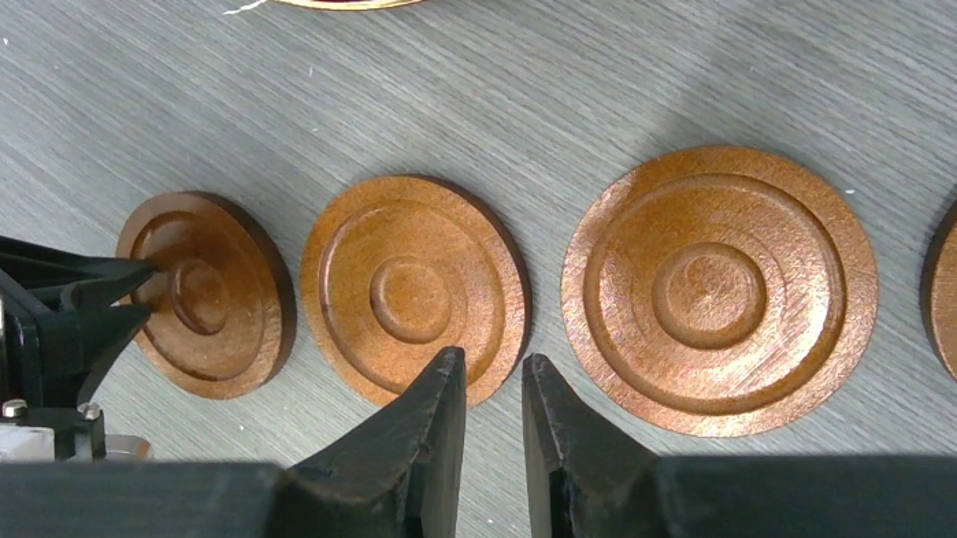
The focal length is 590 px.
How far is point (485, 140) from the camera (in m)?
0.239
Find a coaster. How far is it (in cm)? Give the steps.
Position in the image: (722, 270)
Edge pixels: (563, 291), (876, 291)
Size in the image = 876 - 563 = 313 px
True size ≈ 10.7 cm
Distance from the camera = focal length · true size / size in the image = 590 · 10.7 / 313 = 20.2 cm
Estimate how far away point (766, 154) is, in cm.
19.8
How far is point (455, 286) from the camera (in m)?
0.253
